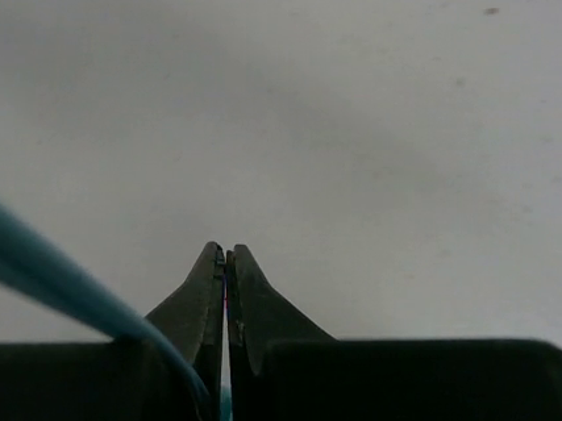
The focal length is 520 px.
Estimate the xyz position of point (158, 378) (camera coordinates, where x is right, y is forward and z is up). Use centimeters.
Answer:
(-1.0, 4.1, -1.3)

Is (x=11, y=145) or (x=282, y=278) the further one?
(x=11, y=145)

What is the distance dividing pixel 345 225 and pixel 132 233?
11.3cm

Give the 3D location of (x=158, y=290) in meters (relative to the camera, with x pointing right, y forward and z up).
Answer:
(-0.064, 0.265, -0.041)

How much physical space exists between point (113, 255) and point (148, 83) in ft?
0.348

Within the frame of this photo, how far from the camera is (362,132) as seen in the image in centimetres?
27.2

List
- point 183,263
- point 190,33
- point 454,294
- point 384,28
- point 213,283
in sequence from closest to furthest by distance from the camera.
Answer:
1. point 213,283
2. point 454,294
3. point 183,263
4. point 384,28
5. point 190,33

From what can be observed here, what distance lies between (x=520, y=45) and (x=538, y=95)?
3.0 centimetres

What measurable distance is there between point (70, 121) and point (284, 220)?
0.150m

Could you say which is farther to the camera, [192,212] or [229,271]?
[192,212]

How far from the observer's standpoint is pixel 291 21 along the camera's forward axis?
300 millimetres

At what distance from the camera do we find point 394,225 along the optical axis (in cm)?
25.5

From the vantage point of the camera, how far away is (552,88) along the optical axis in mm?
262

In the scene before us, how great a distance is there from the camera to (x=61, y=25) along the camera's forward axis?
331 millimetres

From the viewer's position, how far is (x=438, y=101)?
0.270 meters

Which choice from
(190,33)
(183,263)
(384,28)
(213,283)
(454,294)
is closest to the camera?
(213,283)

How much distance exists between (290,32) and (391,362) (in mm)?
286

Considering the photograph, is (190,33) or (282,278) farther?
(190,33)

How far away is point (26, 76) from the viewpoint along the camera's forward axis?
32.2 centimetres

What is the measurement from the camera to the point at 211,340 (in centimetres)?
8.3

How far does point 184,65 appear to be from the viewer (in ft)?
0.996

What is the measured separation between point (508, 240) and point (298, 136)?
0.367 ft

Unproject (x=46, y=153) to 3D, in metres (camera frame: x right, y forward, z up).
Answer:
(-0.143, 0.301, 0.035)
